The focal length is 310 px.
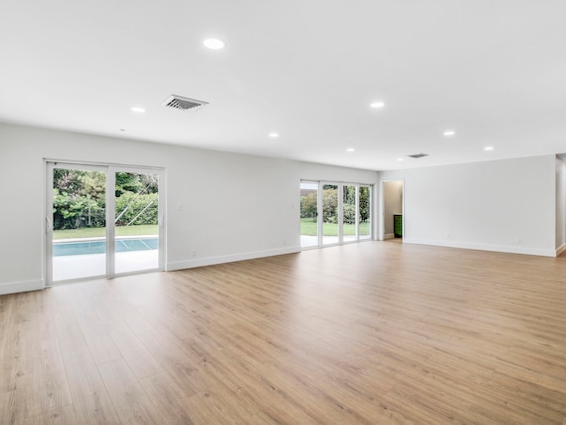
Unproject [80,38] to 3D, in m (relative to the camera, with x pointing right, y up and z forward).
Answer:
(-1.49, 1.28, 2.32)

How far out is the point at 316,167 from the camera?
911 centimetres

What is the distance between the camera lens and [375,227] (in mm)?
11190

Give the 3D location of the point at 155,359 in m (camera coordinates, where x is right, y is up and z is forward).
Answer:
(-1.08, -1.26, 2.66)

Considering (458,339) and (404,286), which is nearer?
(458,339)

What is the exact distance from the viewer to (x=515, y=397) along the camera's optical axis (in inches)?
79.3

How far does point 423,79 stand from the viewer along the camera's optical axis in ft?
9.57

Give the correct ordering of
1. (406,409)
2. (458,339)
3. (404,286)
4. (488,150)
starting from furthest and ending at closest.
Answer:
(488,150)
(404,286)
(458,339)
(406,409)

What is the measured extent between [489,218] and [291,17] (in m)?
8.69

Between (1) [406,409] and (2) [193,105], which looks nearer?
(1) [406,409]

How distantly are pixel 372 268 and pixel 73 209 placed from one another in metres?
5.66

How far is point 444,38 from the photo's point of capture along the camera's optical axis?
7.23ft

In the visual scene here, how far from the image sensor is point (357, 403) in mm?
2003

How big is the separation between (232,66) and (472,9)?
1844 mm

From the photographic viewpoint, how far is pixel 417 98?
11.3 feet

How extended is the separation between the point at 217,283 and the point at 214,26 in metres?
4.04

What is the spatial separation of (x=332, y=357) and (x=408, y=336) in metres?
0.90

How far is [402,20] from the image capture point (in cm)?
201

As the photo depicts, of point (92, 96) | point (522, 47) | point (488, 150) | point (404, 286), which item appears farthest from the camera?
point (488, 150)

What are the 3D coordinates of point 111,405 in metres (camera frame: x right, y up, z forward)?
(-1.12, -1.27, 2.06)

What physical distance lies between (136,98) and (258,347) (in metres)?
3.03

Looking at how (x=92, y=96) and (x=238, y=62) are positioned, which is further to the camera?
(x=92, y=96)

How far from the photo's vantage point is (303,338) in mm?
3008
